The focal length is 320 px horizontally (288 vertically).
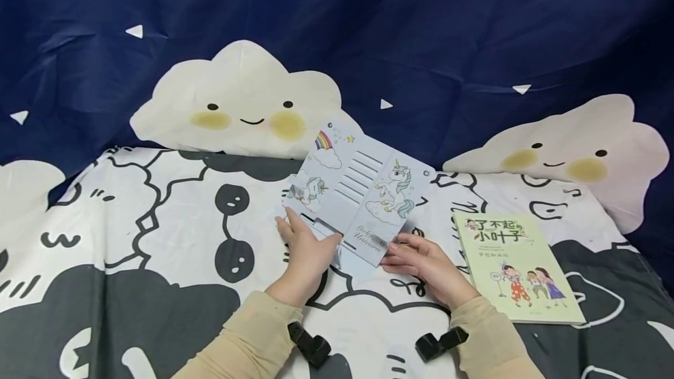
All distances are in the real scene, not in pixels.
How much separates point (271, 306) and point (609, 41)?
60.2 centimetres

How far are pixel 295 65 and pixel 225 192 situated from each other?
11.36 inches

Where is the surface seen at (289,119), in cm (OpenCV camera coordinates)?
(-9.7, -16.0, 66.6)

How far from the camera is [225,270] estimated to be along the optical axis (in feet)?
1.645

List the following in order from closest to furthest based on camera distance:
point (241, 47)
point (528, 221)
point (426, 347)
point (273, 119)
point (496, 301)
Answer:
point (426, 347), point (496, 301), point (241, 47), point (528, 221), point (273, 119)

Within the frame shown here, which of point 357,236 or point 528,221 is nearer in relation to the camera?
point 357,236

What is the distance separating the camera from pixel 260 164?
702 mm

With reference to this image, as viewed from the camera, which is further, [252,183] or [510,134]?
[510,134]

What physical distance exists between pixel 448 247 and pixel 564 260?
0.648 ft

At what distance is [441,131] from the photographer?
23.56 inches

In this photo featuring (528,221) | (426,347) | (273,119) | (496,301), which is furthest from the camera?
(273,119)

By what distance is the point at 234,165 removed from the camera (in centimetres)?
69.3

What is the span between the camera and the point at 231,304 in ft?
1.529

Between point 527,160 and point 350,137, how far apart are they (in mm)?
402

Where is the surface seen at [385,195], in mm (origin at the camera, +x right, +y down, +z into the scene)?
(76, 10, 502)

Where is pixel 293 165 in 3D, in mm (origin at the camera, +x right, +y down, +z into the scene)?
(-93, -59, 709)

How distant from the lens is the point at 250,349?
34.7cm

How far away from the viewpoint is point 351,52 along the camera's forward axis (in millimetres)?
544

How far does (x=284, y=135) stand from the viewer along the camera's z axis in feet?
2.248

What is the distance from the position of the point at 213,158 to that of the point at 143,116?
0.150 metres

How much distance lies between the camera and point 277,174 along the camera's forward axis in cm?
67.6

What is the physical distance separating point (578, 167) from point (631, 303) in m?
0.309

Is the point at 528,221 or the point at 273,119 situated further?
the point at 273,119
